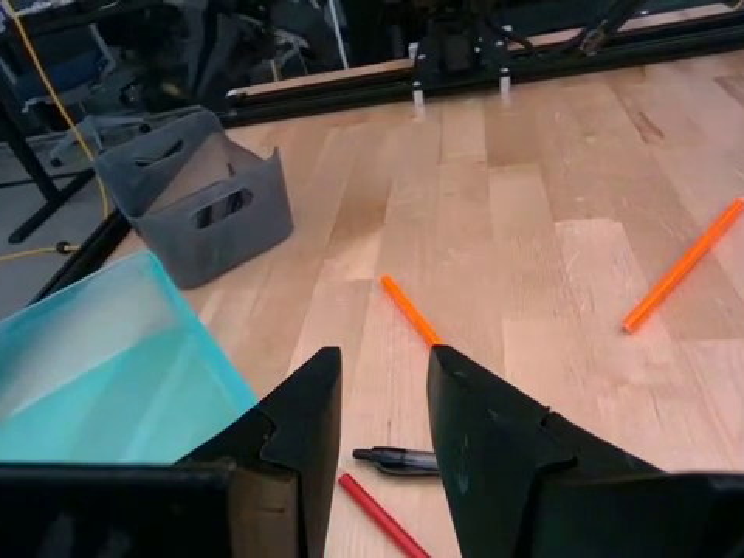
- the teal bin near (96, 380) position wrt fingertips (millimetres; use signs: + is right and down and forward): (-198, 144, 236)
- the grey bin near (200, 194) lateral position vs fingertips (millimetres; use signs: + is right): -124
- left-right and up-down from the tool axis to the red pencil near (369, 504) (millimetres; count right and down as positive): (4, 137)
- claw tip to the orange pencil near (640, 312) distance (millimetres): 263
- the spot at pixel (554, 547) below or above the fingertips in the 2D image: below
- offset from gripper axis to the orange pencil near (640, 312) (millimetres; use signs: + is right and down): (174, 65)
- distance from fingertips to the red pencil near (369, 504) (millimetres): 172
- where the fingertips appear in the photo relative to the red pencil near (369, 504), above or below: above
